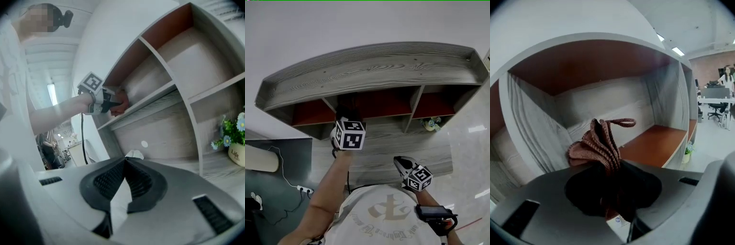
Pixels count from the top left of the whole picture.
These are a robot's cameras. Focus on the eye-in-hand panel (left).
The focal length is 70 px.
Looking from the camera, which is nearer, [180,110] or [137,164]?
[137,164]

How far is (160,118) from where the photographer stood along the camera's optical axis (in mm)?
338

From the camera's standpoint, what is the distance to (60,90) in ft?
6.366

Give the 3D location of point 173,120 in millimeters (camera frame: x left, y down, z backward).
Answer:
(-237, -9, -295)

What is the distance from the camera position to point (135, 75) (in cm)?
36.3

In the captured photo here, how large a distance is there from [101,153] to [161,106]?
49.50 inches

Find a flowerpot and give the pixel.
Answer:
[242, 151]

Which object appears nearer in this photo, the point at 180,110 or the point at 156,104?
the point at 180,110

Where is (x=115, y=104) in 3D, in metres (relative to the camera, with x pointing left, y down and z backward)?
(0.035, -0.084, -0.328)

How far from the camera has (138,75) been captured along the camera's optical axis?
34.8 cm

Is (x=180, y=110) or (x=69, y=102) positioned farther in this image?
(x=180, y=110)

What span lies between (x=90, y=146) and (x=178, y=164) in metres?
1.860

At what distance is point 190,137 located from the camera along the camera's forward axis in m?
0.253

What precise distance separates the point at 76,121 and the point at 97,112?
231.7 centimetres

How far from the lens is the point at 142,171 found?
68mm

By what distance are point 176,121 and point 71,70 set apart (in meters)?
2.572

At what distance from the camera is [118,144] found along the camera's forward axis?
68.5 centimetres

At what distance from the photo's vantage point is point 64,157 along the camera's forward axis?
3.528 meters
